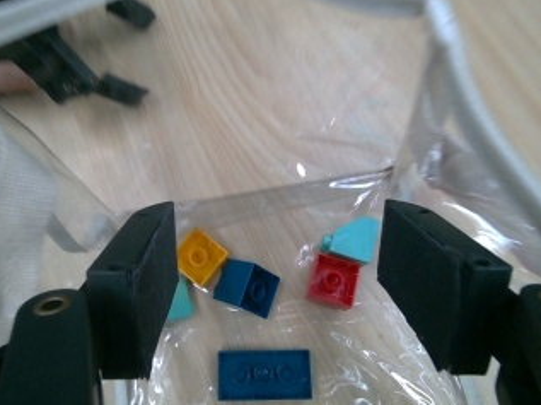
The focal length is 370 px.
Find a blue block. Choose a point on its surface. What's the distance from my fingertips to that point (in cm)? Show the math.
Where the fingertips would meet: pixel (276, 221), depth: about 11.2 cm
Blue block: pixel (261, 375), depth: about 25.6 cm
Ahead = object depth - fingertip depth = 25.6 - 11.2 = 14.4 cm
Right of the fingertips: about 0.2 cm
Down from the fingertips: about 11.4 cm
Distance = sqrt(ahead^2 + right^2 + down^2) = sqrt(14.4^2 + 0.2^2 + 11.4^2) = 18.4 cm
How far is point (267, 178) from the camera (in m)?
0.304
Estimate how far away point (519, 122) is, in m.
0.315
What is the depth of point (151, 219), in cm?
9.1
